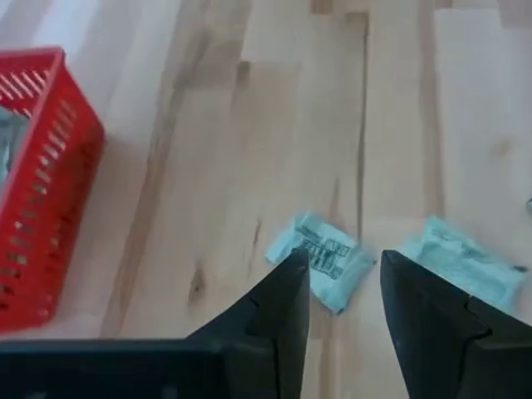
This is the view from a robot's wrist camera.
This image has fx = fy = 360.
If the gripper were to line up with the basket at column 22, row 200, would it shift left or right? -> Left
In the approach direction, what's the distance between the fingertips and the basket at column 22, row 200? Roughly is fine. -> 6 cm
